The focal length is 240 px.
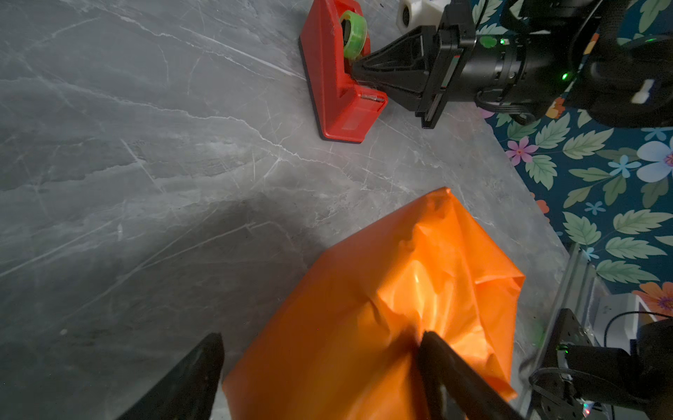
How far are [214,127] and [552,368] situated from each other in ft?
1.582

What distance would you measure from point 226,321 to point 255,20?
314 mm

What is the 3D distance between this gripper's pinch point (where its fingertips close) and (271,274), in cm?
11.2

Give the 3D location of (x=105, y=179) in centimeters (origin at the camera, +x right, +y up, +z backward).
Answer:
(-15.8, 2.1, -16.8)

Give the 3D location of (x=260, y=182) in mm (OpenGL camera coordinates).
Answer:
(-61, 24, -220)

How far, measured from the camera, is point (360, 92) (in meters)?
0.238

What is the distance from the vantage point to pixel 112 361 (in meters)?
0.141

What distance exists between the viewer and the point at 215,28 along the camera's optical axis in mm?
254

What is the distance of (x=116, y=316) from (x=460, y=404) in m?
0.189

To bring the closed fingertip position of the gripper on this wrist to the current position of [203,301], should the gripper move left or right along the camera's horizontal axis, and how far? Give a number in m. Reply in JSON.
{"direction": "left", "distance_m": 0.089}

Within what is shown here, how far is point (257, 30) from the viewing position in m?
0.282

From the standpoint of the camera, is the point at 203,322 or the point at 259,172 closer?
the point at 203,322

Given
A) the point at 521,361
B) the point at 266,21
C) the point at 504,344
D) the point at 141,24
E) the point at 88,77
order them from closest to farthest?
the point at 504,344
the point at 88,77
the point at 141,24
the point at 266,21
the point at 521,361

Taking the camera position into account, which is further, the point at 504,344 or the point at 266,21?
the point at 266,21

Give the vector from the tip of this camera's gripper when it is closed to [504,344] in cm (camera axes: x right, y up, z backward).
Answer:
(7.7, -0.4, -0.6)

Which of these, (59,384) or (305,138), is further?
(305,138)

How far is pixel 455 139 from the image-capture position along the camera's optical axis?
1.365 feet

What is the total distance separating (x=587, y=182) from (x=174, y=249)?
796mm

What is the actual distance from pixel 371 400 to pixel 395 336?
2.0cm

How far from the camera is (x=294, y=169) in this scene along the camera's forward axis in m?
0.242

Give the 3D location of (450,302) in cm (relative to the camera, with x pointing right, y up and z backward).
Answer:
(5.2, -3.6, -9.7)

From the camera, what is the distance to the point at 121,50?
0.664 feet

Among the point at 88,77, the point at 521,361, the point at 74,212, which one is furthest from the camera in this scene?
the point at 521,361

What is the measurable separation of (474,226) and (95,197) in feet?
0.786

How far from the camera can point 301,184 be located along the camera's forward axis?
0.239 metres

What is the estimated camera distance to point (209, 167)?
0.204 meters

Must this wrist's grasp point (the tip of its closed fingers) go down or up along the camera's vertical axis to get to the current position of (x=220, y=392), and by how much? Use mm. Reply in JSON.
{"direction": "down", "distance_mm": 65}
